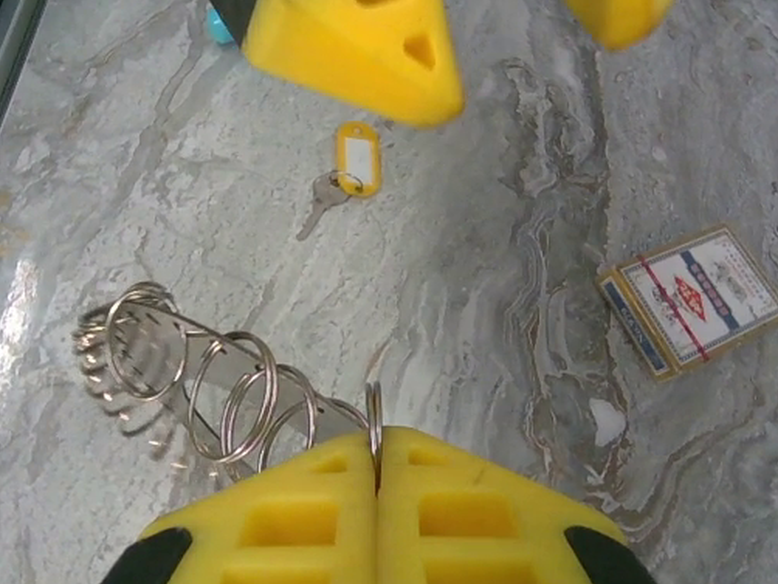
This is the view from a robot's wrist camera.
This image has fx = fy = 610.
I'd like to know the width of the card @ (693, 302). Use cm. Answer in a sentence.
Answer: Side to side, the width of the card @ (693, 302) is about 5.7cm.
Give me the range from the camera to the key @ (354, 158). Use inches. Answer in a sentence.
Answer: In camera coordinates, the key @ (354, 158) has a depth of 12.5in.
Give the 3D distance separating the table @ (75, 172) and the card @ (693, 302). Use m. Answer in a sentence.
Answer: The card @ (693, 302) lies at a distance from the table @ (75, 172) of about 0.306m.
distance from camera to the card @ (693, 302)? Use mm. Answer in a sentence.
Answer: Seen from the camera, the card @ (693, 302) lies at a depth of 301mm.
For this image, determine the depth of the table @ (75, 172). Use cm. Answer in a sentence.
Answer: In this image, the depth of the table @ (75, 172) is roughly 27.9cm.
